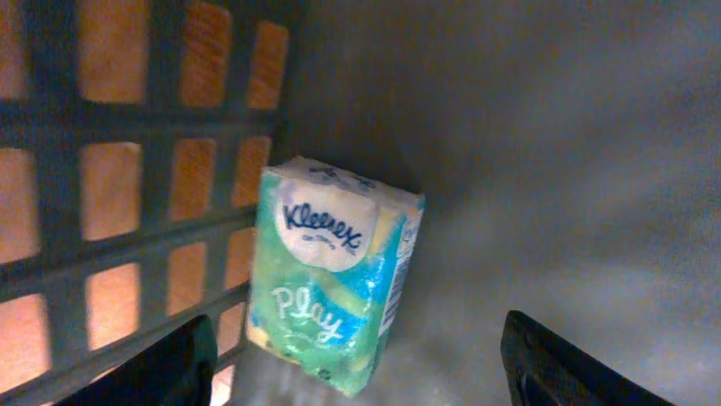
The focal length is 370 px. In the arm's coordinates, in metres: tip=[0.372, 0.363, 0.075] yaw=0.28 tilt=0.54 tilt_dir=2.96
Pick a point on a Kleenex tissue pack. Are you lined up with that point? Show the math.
Kleenex tissue pack: pixel (339, 221)
Going straight down, the gripper lands at: (413, 278)
Error right in the image ~ -0.018 m
Error up in the image ~ 0.023 m
Image right, in the arm's axes = (cos(yaw), sin(yaw)) = (cos(0.28), sin(0.28)) = (0.961, 0.276)
Image up, in the arm's axes = (-sin(yaw), cos(yaw)) = (-0.276, 0.961)
Move = error right * image right + error up * image up = -0.018 * (0.961, 0.276) + 0.023 * (-0.276, 0.961) = (-0.024, 0.017) m
New position = tip + move = (0.372, 0.363) + (-0.024, 0.017) = (0.348, 0.380) m
Length of the move = sqrt((-0.024)**2 + 0.017**2) = 0.029 m
Lined up (within 0.02 m)? 0.029 >= 0.02, so no
